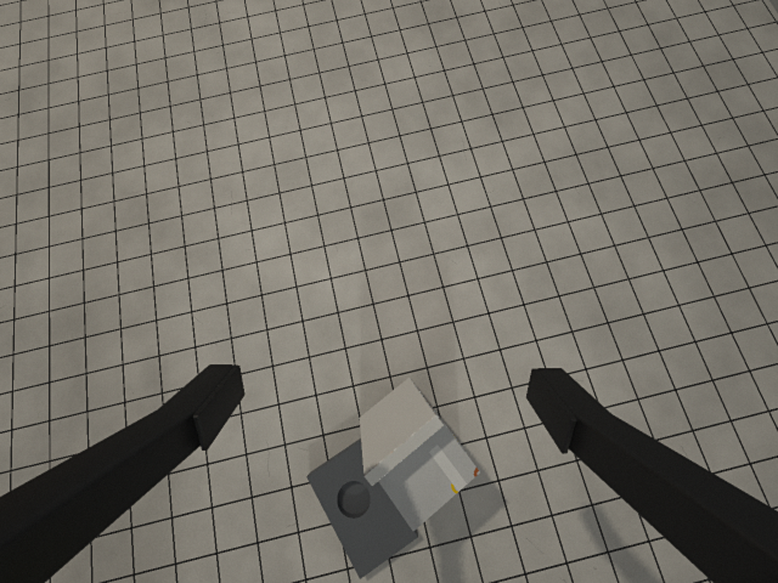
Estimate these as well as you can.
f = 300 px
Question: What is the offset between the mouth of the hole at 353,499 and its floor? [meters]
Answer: 0.006

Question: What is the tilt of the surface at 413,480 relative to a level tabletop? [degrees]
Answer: 0

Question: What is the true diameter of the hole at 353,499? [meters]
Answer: 0.023

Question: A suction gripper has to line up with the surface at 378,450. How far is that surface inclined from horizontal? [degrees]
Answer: 75

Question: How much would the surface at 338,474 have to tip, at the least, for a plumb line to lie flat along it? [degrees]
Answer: 90

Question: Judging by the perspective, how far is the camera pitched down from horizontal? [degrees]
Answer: 78

